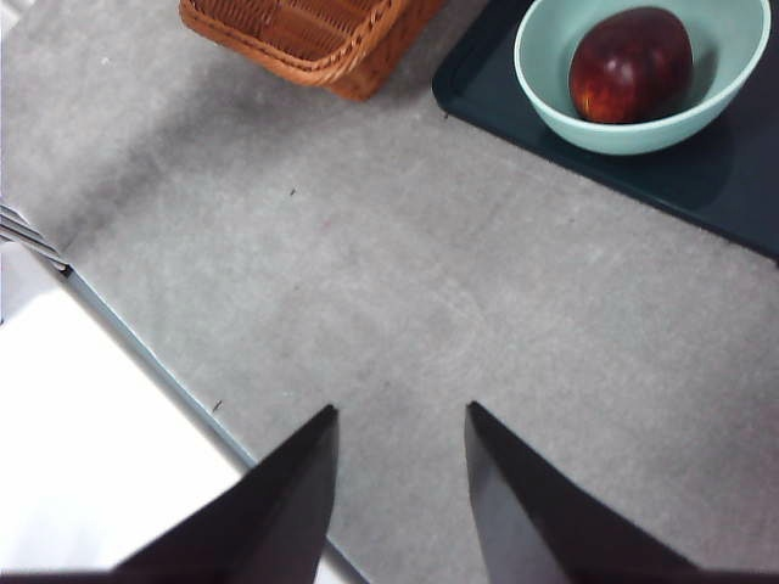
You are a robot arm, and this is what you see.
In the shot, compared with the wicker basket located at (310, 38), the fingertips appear lower.
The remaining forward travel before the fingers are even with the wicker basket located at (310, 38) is 37.4 cm.
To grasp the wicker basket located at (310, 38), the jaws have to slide left.
